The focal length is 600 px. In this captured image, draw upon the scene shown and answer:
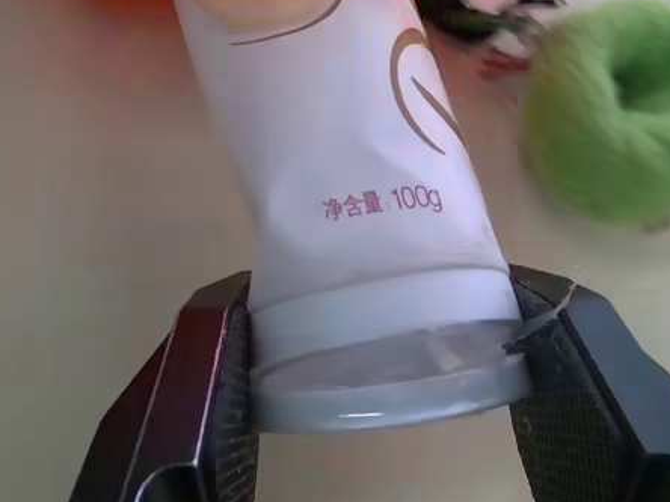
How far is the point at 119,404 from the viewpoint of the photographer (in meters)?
0.065

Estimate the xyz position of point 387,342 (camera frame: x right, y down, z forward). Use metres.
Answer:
(0.006, 0.011, 0.073)

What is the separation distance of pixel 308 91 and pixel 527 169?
0.080 meters

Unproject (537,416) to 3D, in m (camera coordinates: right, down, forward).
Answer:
(0.026, 0.022, 0.078)

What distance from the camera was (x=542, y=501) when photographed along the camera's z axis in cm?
7.8

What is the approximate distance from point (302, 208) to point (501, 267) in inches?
1.15

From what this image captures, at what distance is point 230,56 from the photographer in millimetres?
97

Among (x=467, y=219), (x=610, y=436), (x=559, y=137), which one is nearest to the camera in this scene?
(x=610, y=436)

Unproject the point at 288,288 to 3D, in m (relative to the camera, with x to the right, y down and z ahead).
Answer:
(-0.006, 0.005, 0.079)

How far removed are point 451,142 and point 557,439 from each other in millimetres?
45

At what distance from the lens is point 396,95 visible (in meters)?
0.090

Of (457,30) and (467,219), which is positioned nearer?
(467,219)

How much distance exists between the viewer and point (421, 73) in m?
0.096

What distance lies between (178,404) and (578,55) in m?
0.120

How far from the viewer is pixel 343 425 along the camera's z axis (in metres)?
0.069

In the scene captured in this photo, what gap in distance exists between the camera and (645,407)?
6.2 centimetres

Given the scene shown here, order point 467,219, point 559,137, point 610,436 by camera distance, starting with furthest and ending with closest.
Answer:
1. point 559,137
2. point 467,219
3. point 610,436

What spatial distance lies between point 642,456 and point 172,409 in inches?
1.90

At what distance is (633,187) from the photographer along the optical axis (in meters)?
0.133

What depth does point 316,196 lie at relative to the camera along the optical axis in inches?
3.30

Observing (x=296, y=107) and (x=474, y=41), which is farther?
(x=474, y=41)

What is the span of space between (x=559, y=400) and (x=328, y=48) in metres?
0.061

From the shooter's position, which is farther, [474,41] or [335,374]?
[474,41]
